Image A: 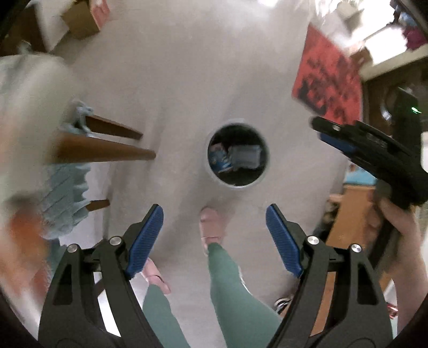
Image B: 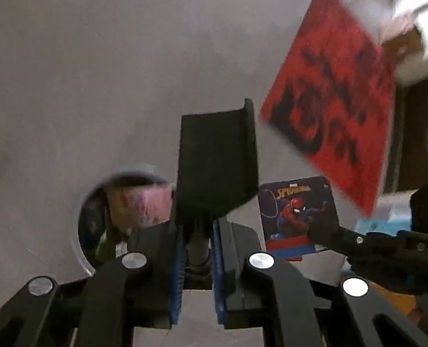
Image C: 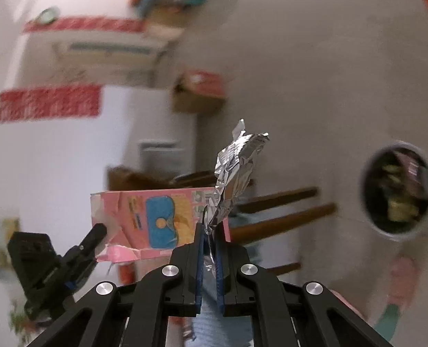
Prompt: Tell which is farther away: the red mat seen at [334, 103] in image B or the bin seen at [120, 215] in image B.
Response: The red mat is deeper.

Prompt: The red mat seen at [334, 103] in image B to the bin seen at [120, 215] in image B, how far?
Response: Around 106.4cm, point to point.

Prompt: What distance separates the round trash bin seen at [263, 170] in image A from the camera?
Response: Around 59.3cm.

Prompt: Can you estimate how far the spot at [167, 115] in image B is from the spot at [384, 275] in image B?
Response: Somewhere around 73.9cm.

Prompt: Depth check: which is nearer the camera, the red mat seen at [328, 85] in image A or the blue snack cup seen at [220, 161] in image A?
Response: The blue snack cup is nearer the lens.

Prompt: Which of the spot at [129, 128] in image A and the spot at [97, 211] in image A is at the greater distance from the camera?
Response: The spot at [97, 211] in image A.

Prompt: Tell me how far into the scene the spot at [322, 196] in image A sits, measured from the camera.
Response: 90.9cm from the camera.

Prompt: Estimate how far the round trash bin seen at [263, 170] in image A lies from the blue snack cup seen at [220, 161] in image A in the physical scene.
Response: Somewhere around 17.0cm.

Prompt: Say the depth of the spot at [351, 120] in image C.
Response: It's roughly 68.4cm from the lens.

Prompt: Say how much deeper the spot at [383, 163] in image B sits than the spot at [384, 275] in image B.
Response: 115.8cm behind.

